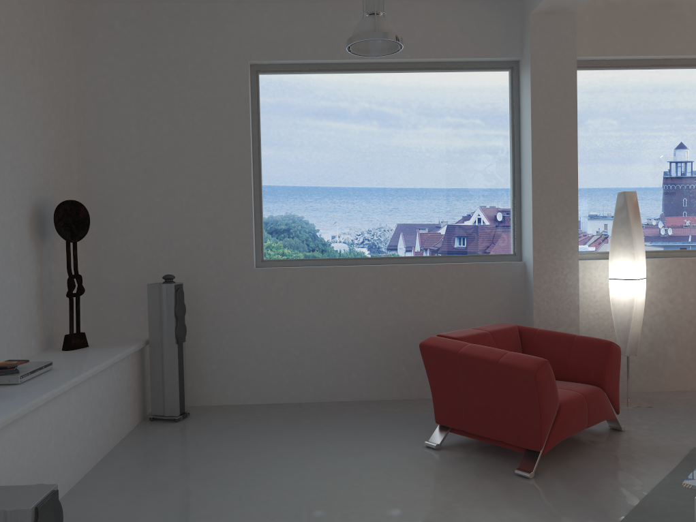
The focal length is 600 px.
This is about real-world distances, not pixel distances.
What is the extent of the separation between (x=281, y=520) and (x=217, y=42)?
12.9 feet

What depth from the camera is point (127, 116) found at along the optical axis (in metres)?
5.22

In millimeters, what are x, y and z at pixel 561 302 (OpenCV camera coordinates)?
(1835, 355, 5197)

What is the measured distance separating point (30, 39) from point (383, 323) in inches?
140

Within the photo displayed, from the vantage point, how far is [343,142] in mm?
5417

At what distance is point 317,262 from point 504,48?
8.22 feet

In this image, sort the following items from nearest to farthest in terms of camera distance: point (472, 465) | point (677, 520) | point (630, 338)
point (677, 520)
point (472, 465)
point (630, 338)

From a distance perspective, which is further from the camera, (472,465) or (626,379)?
(626,379)

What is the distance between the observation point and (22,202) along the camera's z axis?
4.28m

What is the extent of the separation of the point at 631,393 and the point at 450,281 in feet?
6.28

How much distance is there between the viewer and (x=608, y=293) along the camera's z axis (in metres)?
5.41

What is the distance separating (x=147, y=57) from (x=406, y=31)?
2.25 meters

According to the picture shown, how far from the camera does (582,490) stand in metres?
3.38

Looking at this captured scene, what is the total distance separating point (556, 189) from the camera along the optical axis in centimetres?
517

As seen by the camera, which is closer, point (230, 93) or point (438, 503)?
point (438, 503)

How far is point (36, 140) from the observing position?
450cm

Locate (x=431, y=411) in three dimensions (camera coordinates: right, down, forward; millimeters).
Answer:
(687, 1242, 4993)

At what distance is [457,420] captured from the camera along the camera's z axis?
4.06 meters

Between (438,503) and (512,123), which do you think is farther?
(512,123)

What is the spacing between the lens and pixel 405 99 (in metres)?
5.42

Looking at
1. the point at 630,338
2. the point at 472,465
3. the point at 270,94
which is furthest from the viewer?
the point at 270,94

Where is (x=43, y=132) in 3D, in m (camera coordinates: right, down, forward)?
(-2.32, -0.98, 4.61)

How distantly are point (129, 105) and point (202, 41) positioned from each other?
2.74 feet
